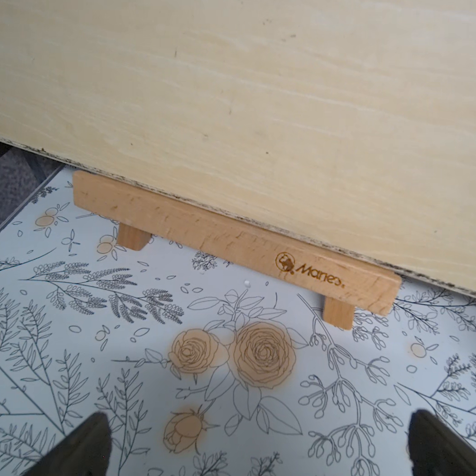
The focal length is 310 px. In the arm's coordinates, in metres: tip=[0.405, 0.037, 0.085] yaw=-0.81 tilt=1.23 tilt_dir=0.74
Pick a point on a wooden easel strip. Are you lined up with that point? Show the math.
Wooden easel strip: pixel (353, 281)
Going straight down, the gripper lands at: (248, 471)
Offset right in the image ≈ 0.050 m
Offset up in the image ≈ 0.066 m
Image right, in the arm's axes = (cos(yaw), sin(yaw)) = (cos(-0.81), sin(-0.81)) = (0.689, -0.724)
Image up, in the arm's axes = (-sin(yaw), cos(yaw)) = (0.724, 0.689)
Move = offset right × image right + offset up × image up = 0.050 × (0.689, -0.724) + 0.066 × (0.724, 0.689) = (0.082, 0.009) m
New position = tip + move = (0.405, 0.037) + (0.082, 0.009) = (0.487, 0.046) m
Distance to move = √(0.082² + 0.009²) = 0.082 m
Lined up (within 0.02 m)? 0.082 ≥ 0.02, so no
